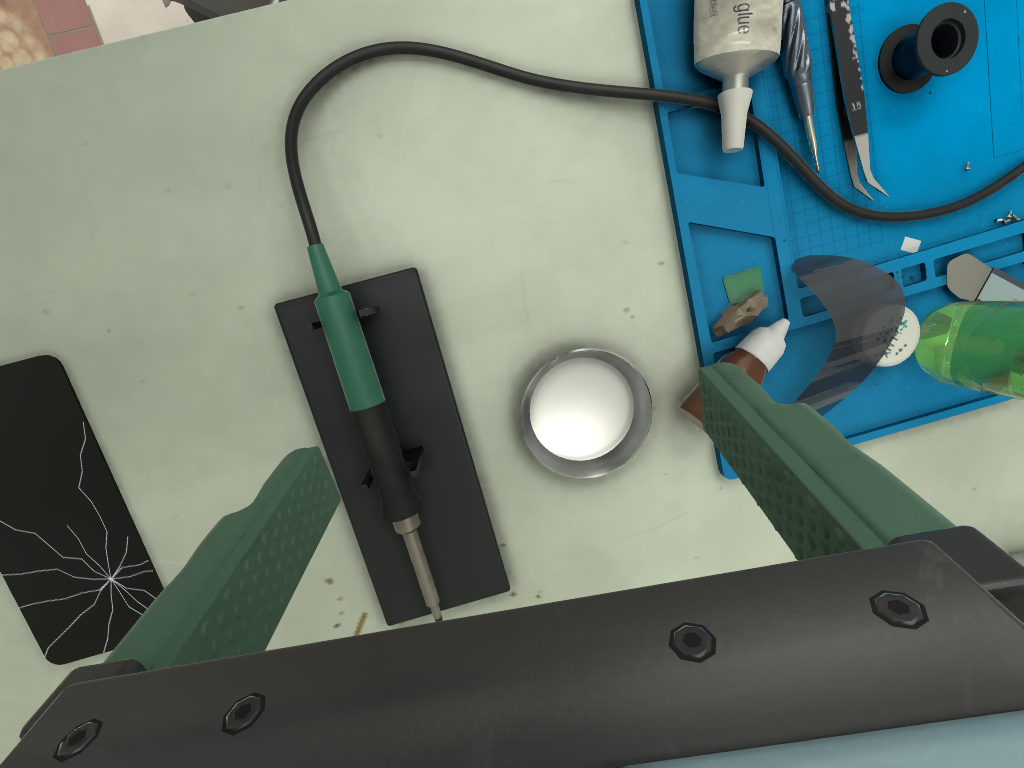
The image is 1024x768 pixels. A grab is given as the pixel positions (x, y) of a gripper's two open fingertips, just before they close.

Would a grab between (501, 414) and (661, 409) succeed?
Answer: Yes

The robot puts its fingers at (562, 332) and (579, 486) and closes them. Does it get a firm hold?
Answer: Yes

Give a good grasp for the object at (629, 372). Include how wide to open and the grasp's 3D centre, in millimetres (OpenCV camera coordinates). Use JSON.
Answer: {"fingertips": [[521, 465], [645, 352]], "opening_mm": 90, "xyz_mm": [38, 14, 278]}

